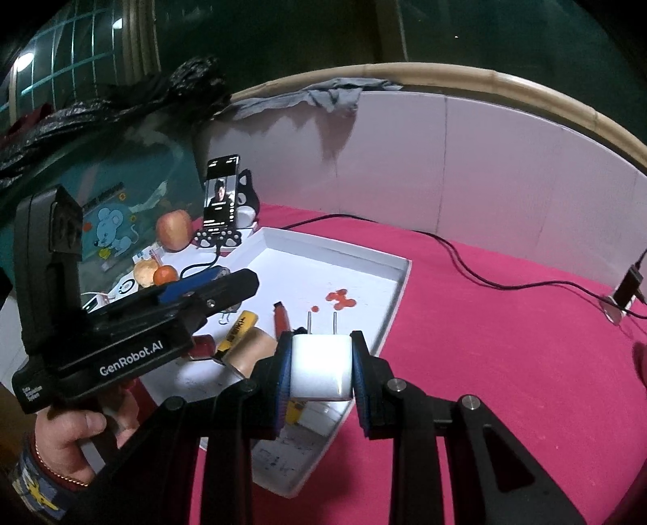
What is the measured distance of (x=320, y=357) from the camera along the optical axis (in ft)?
0.34

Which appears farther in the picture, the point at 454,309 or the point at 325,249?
the point at 325,249

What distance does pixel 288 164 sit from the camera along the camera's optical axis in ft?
1.57

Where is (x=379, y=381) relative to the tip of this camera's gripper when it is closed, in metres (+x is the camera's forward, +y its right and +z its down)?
(-0.044, 0.021, 0.004)

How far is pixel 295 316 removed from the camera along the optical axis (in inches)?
12.33

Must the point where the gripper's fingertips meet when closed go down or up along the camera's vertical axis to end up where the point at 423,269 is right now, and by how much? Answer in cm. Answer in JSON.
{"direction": "up", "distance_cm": 4.2}

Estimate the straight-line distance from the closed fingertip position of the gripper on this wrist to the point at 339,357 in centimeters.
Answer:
2.6

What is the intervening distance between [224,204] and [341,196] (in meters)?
0.23

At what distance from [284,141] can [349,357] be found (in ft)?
1.52

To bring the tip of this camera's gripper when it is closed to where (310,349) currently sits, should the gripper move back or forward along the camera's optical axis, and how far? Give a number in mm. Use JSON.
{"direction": "back", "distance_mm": 24}

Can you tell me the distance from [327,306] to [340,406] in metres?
0.15

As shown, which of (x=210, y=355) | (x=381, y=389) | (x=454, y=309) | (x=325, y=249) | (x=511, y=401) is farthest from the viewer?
(x=325, y=249)

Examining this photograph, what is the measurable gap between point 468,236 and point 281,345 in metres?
0.41

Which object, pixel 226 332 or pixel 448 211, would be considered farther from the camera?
pixel 448 211

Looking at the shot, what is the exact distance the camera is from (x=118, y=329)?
0.288ft

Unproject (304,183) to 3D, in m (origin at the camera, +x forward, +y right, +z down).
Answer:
(0.491, -0.034, -0.186)

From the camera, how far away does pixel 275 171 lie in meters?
0.50

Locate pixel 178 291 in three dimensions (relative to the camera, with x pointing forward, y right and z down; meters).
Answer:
(0.164, -0.106, 0.014)

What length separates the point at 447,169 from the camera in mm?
336

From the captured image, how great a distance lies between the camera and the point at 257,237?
0.41 metres

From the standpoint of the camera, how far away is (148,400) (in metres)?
0.22

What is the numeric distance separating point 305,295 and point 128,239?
0.42 metres

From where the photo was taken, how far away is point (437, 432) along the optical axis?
0.07 meters

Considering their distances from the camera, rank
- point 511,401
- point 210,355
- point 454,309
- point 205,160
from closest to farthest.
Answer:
point 511,401 → point 210,355 → point 454,309 → point 205,160

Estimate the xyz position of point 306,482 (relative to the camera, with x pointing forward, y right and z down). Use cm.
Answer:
(16.3, -1.2, 18.7)

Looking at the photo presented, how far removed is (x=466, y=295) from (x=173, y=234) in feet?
1.73

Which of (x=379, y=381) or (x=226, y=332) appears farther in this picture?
(x=226, y=332)
